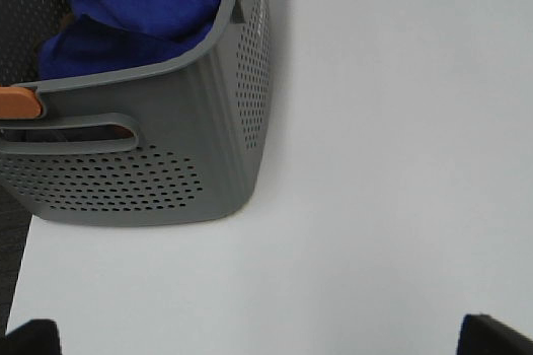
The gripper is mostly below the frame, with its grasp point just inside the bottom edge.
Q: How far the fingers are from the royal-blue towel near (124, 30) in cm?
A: ~43.1cm
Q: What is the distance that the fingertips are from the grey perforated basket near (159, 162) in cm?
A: ~29.0cm
